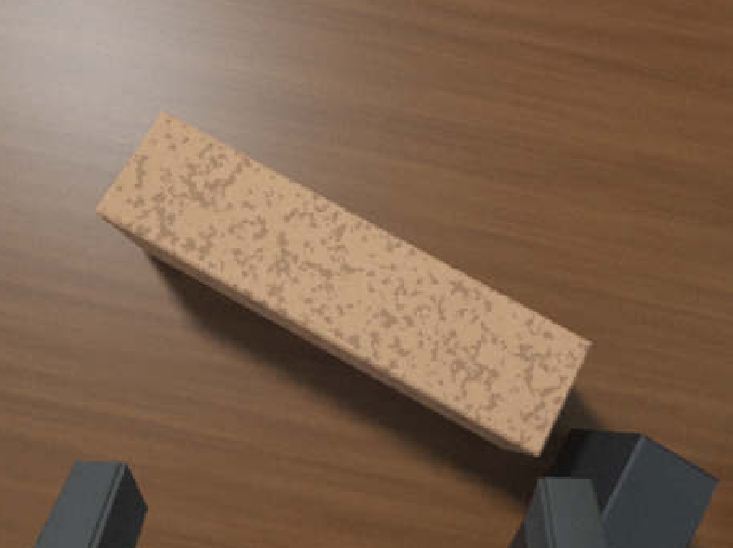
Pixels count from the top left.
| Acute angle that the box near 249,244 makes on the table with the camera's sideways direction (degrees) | 29 |
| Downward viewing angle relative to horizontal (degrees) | 78 |
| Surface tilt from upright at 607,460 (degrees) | 0 |
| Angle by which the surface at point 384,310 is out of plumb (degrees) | 90 |
